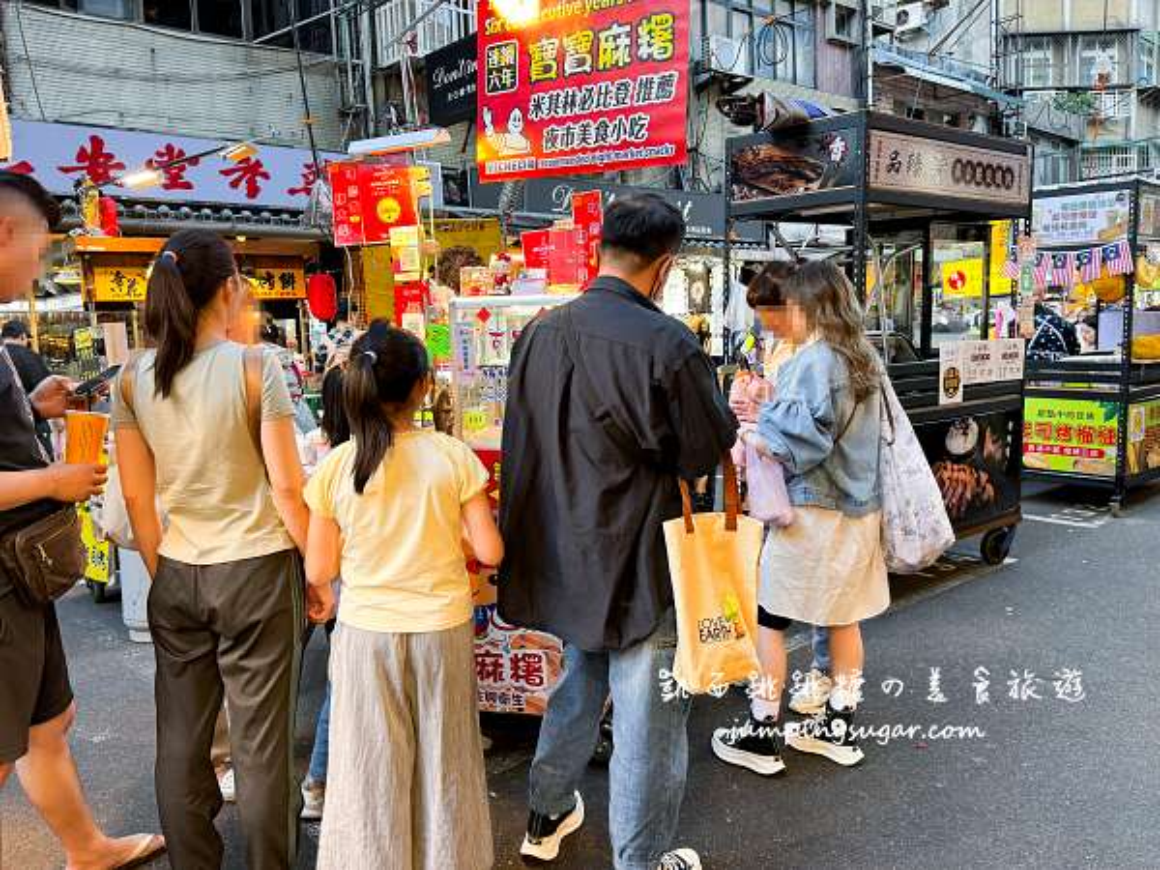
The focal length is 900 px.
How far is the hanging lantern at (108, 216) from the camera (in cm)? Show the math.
Edges: (108, 196), (110, 236)
True span ≈ 35.1 cm
Span in the image = √((110 − 108)² + (236 − 196)²) = 40 px
Distance from the camera = focal length × true span / span in the image = 900 × 35.1 / 40 = 789.8 cm
